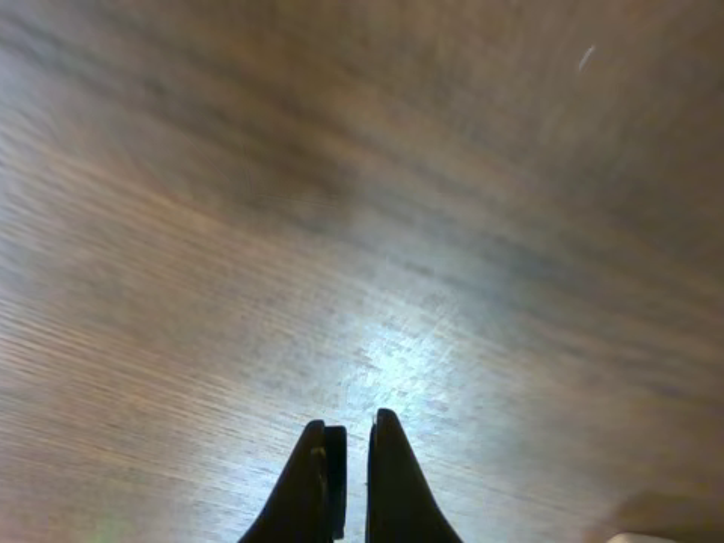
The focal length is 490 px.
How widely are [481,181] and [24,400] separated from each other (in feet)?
0.431

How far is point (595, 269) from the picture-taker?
0.387 feet

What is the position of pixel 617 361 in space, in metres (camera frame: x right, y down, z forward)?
(0.070, 0.025, 0.137)

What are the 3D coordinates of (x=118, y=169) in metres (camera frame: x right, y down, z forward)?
(-0.048, -0.020, 0.094)

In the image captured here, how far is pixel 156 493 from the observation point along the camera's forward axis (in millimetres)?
158

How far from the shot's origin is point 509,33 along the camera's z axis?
8.7 cm

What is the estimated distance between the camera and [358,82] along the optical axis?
89mm

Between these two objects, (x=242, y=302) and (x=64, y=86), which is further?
(x=242, y=302)

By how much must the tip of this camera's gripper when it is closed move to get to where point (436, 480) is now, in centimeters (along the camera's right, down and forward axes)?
(3.0, 3.6, 7.0)

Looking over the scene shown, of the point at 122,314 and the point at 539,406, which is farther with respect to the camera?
the point at 539,406

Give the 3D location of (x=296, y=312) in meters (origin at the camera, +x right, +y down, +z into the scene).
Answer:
(-0.016, 0.010, 0.118)

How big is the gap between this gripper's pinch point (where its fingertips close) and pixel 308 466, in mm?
22

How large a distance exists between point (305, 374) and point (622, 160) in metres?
0.090

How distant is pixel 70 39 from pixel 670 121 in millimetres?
112

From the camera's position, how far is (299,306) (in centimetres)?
11.8

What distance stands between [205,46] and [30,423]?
0.118 meters

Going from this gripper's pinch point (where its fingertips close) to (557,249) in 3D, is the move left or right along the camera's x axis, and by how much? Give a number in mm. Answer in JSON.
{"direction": "right", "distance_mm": 50}

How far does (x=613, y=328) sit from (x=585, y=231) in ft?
0.109

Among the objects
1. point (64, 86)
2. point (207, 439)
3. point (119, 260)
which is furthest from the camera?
point (207, 439)

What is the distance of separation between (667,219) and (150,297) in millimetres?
119

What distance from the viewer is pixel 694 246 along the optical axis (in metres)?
0.116

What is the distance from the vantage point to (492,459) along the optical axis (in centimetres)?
16.0

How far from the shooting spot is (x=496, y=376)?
13.7cm

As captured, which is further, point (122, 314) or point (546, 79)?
point (122, 314)

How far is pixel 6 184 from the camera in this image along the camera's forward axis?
0.094 m

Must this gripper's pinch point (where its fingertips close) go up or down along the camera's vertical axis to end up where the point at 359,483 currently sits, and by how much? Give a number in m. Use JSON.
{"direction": "down", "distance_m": 0.036}

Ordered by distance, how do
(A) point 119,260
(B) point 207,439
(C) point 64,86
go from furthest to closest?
1. (B) point 207,439
2. (A) point 119,260
3. (C) point 64,86
